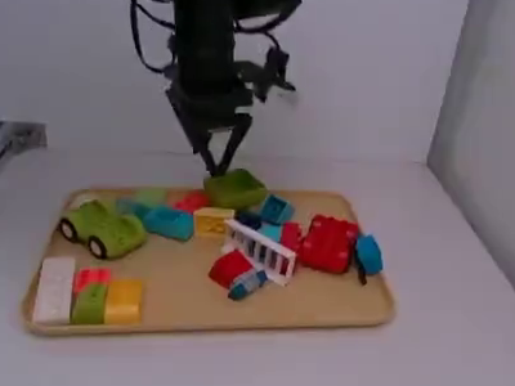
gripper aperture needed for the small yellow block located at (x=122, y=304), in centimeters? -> From the image, the width of the small yellow block located at (x=122, y=304) is estimated at 3.3 cm.
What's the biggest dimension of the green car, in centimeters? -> The real-world length of the green car comes to approximately 9.1 cm.
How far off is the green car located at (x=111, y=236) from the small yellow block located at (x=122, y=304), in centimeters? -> distance from the small yellow block located at (x=122, y=304) to the green car located at (x=111, y=236) is roughly 11.1 cm
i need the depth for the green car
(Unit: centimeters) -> The green car has a depth from the camera of 57.0 cm.
